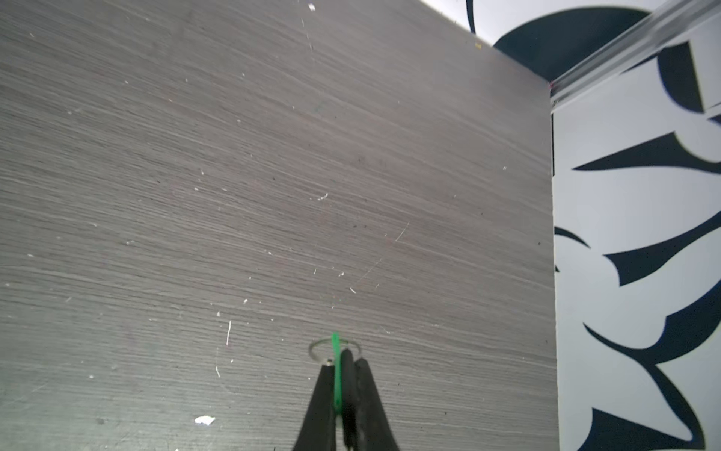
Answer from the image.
Range to the keys at x=336, y=375 in inches? Tell me briefly. Answer: 3.4 in from the camera.
What's the length of the vector from the patterned side wall at x=632, y=234 to the keys at x=336, y=375 in inches? Tell me briefly. Answer: Roughly 18.0 in in a straight line.
What's the camera's distance to the patterned side wall at x=632, y=234 in inches? Tell me briefly. Answer: Roughly 13.1 in from the viewpoint.
